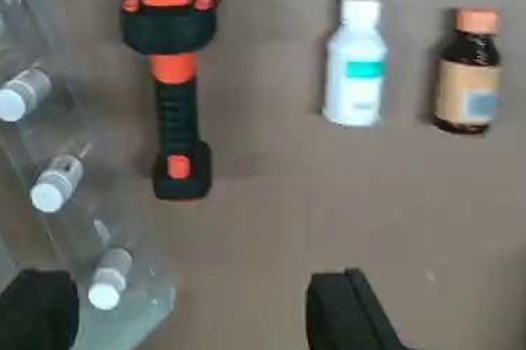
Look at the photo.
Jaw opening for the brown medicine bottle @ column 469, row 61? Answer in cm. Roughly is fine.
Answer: 5 cm
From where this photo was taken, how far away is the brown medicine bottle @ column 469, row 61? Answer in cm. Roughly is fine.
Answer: 43 cm
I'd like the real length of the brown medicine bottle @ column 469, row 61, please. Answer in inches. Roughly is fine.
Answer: 4 in
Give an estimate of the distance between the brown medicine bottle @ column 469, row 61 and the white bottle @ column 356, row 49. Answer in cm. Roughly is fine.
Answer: 9 cm
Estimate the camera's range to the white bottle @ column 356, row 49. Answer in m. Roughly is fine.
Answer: 0.43 m
